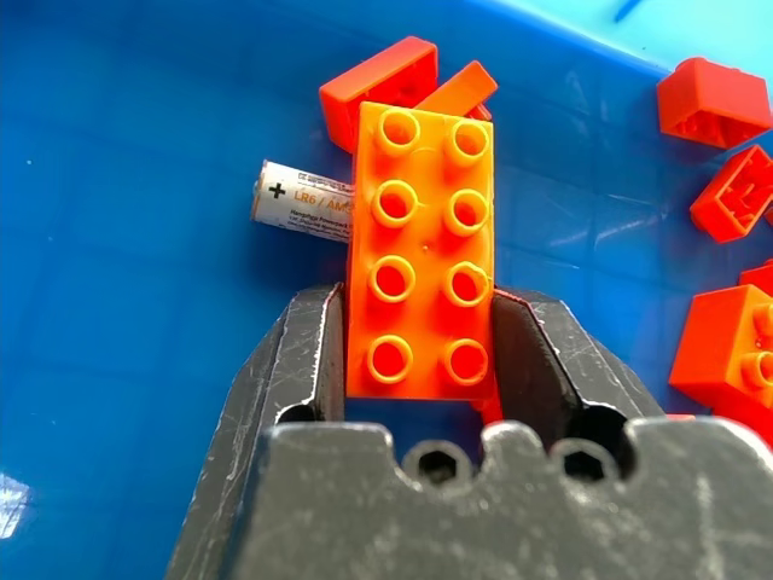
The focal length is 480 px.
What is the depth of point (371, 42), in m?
0.137
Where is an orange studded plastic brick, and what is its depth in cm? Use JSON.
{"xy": [423, 220], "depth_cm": 9.5}
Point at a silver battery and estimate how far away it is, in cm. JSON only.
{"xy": [296, 199], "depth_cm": 11.0}
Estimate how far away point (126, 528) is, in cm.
10.0
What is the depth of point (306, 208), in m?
0.111
